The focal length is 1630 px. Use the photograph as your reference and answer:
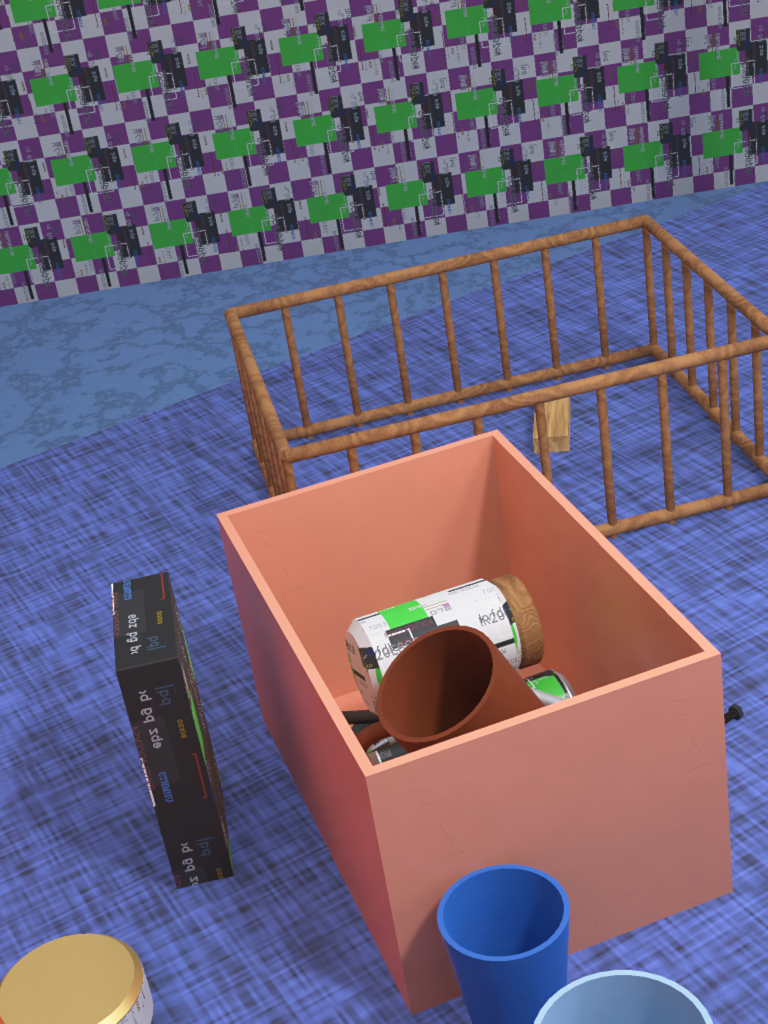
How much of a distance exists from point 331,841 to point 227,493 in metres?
0.50

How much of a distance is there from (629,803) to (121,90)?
10.488 feet

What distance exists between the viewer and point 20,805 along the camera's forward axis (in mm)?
1104

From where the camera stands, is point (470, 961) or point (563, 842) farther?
point (563, 842)

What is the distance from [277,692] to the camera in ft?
3.39

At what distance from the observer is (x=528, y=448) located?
143.1cm

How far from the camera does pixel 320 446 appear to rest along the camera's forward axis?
118.7 centimetres

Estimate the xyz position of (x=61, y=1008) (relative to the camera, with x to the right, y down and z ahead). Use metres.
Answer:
(-0.176, 0.272, 0.891)

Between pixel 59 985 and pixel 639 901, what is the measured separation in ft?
1.07

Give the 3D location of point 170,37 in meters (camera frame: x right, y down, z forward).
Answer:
(-0.488, -1.085, 3.724)

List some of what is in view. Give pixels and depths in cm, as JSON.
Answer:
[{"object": "block", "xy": [555, 426], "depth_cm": 142.5}, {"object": "cup", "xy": [506, 927], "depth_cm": 87.7}]

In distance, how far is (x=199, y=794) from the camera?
3.207 ft

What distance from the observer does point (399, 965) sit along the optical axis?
88.6 cm

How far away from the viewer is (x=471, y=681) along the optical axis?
0.95 meters

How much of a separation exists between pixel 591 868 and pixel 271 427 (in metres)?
0.46

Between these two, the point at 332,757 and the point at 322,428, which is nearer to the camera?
the point at 332,757

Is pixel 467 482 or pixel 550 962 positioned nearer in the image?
pixel 550 962

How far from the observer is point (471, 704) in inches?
37.97
